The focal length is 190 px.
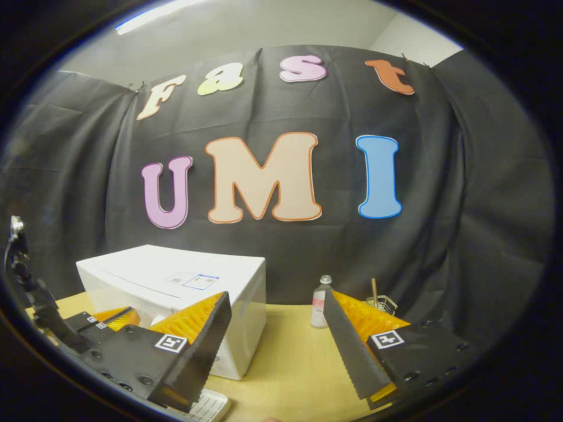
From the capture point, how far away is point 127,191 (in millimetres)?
628

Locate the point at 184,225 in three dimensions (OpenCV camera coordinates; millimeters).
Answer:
(-337, 57, 590)

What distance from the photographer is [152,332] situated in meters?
0.062

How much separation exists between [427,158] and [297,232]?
0.558 m

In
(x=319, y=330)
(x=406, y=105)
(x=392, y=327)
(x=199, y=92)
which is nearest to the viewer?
(x=392, y=327)

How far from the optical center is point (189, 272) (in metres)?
0.321

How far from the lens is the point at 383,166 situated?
51.5 cm

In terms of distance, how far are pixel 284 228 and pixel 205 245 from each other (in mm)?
273

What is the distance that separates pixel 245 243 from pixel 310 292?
278 millimetres

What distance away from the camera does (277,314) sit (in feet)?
1.627

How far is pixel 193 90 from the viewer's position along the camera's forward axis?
60.7 centimetres

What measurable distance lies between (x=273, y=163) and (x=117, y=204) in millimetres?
765

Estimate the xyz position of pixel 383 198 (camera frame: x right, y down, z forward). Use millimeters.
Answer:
(316, -46, 518)

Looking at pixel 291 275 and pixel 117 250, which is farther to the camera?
pixel 117 250

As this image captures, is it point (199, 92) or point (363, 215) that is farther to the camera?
point (199, 92)

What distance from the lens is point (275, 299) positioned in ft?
1.838

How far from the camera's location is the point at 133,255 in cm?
37.2

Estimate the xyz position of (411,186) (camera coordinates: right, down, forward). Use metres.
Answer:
(0.428, -0.094, 0.508)

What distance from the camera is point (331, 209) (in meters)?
0.536

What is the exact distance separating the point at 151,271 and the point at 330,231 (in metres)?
0.481

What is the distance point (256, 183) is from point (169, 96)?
0.716 metres

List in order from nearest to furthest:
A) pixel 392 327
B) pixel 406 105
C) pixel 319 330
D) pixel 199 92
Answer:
1. pixel 392 327
2. pixel 319 330
3. pixel 406 105
4. pixel 199 92

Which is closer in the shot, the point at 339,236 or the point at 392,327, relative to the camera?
the point at 392,327
